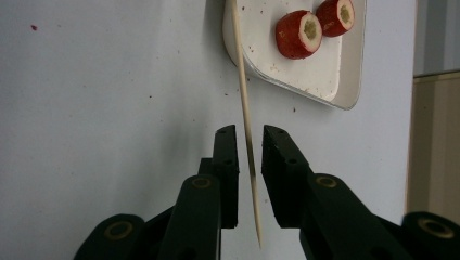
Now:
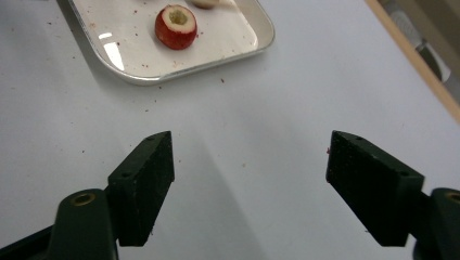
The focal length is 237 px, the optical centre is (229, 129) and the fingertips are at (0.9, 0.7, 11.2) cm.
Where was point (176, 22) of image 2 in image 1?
[305, 32]
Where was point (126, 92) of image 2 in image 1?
[220, 62]
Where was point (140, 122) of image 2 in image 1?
[214, 102]
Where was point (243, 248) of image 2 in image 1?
out of view
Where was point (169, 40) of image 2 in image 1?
[288, 44]
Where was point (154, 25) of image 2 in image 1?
[284, 17]
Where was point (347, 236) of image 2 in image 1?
out of view
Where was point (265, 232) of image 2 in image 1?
out of view
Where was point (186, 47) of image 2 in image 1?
[292, 58]
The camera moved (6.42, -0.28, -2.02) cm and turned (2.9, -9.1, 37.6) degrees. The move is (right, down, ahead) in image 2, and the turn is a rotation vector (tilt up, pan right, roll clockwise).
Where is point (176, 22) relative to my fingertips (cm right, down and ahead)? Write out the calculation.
Same point in image 1: (305, 32)
Lens distortion: small
Corrected for the turn = (305, 32) rotated by (-2.9, 9.1, -37.6) degrees = (269, 3)
Disparity in x = 269 − 176 = 93 px
Pixels from centre = 269 − 229 = 40 px
Depth = (focal length × move right − pixels from centre × move ahead) ÷ disparity = (237 × 6.42 − 40 × (-2.02)) ÷ 93 = (1521.54 − (-80.8)) ÷ 93 = 1602.34 ÷ 93 = 17.2 cm
Right of the camera = (x − centre x) × depth ÷ focal length = (176 − 229) × 17.2 ÷ 237 = -3.8 cm
Down from the camera = (y − centre y) × depth ÷ focal length = (22 − 129) × 17.2 ÷ 237 = -7.8 cm
From the fingertips = (right, down, depth) − fingertips = (-3.8, -7.8, 17.2) − (0.9, 0.7, 11.2) = (-4.7, -8.5, 6.0) cm
Between the fingers? no
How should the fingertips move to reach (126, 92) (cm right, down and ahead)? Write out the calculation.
Same point in image 1: (220, 62)
Lens distortion: small
Corrected for the turn = (220, 62) rotated by (-2.9, 9.1, -37.6) degrees = (220, 82)
Disparity in x = 220 − 126 = 94 px
Pixels from centre = 220 − 229 = -9 px
Depth = (focal length × move right − pixels from centre × move ahead) ÷ disparity = (237 × 6.42 − (-9) × (-2.02)) ÷ 94 = (1521.54 − 18.18) ÷ 94 = 1503.36 ÷ 94 = 16.0 cm
Right of the camera = (x − centre x) × depth ÷ focal length = (126 − 229) × 16.0 ÷ 237 = -7.0 cm
Down from the camera = (y − centre y) × depth ÷ focal length = (92 − 129) × 16.0 ÷ 237 = -2.5 cm
From the fingertips = (right, down, depth) − fingertips = (-7.0, -2.5, 16.0) − (0.9, 0.7, 11.2) = (-7.9, -3.2, 4.8) cm
Between the fingers? no
